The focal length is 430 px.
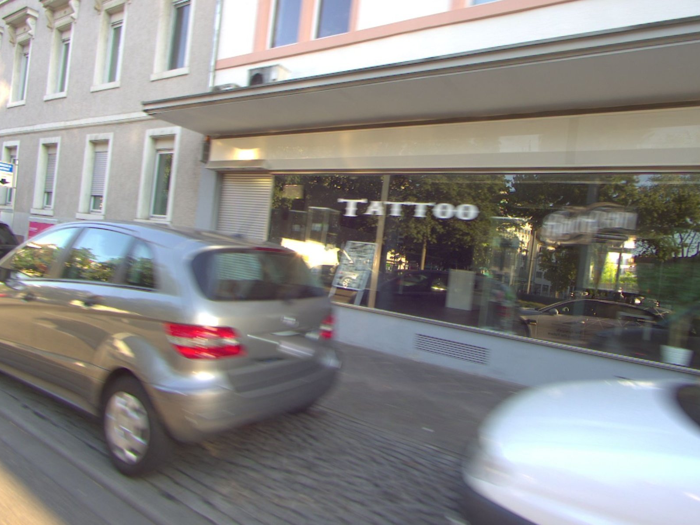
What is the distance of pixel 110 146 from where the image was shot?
1199cm

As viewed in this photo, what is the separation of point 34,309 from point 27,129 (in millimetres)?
14634

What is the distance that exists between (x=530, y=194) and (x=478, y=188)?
1280 mm

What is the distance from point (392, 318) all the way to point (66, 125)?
1212 centimetres

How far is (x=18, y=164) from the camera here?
14.9 metres

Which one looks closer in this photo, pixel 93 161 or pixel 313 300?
pixel 313 300

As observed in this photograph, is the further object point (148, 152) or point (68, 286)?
point (148, 152)

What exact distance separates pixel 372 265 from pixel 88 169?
960cm

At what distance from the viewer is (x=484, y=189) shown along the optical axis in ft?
36.0

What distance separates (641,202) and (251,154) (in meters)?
8.92

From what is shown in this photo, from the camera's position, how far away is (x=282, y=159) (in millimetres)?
8160

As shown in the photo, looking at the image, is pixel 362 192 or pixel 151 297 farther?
pixel 362 192

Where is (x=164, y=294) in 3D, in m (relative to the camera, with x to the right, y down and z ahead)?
(-1.16, 0.19, 2.77)

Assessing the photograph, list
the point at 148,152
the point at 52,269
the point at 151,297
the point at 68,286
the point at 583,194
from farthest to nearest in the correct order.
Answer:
1. the point at 148,152
2. the point at 583,194
3. the point at 52,269
4. the point at 68,286
5. the point at 151,297

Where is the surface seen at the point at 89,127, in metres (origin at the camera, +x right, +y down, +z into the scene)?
(-7.29, -3.64, 12.57)

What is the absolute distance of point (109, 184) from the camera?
1191cm

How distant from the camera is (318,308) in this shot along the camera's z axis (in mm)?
3511

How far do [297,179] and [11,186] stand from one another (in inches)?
425

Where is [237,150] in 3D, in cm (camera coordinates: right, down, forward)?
(-226, -217, 889)

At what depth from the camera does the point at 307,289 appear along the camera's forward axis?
11.9 ft

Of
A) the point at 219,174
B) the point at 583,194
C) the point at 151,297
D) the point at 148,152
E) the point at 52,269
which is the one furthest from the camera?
the point at 148,152

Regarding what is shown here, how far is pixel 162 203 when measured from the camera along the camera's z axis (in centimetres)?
1140

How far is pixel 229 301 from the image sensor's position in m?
2.86
